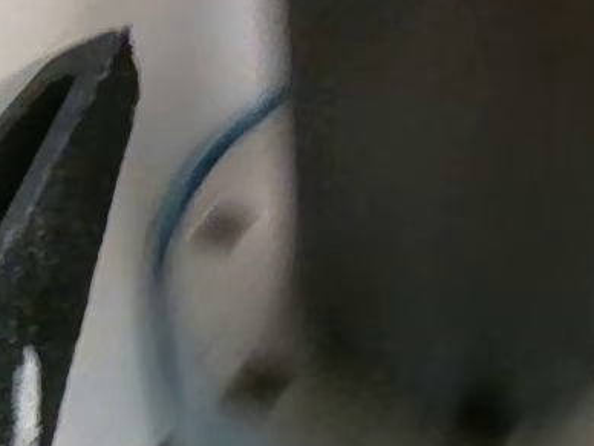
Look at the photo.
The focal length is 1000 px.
Answer this for the image: point column 533, row 356 closer to the camera than point column 561, row 155? True or false?

false

Give the depth of point column 509, row 65 relative to the camera.

Maybe 117 mm.

What distance separates point column 579, row 304 from the camera?

That's 149 mm.

Tell me how far into the scene point column 342, row 431 sits, measured from the camera.

Close to 164 mm.

